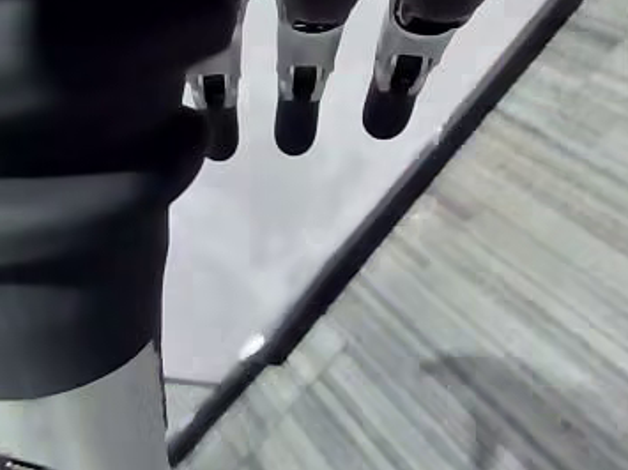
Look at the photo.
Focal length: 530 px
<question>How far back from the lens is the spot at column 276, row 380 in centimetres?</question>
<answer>77.1</answer>
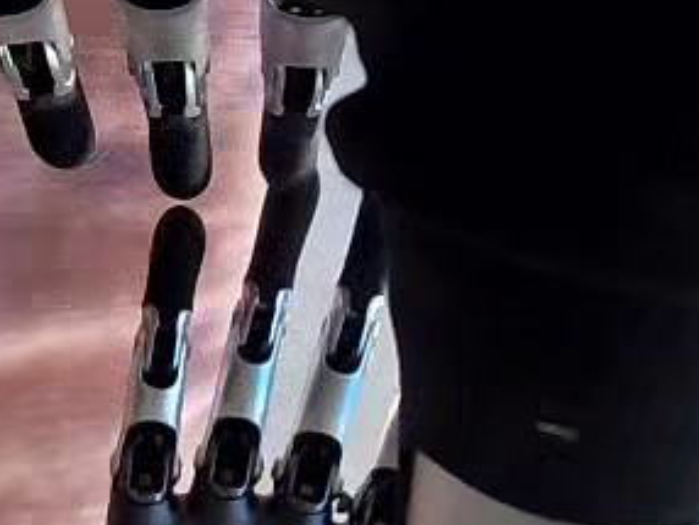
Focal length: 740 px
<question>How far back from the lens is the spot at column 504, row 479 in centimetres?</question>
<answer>6.3</answer>
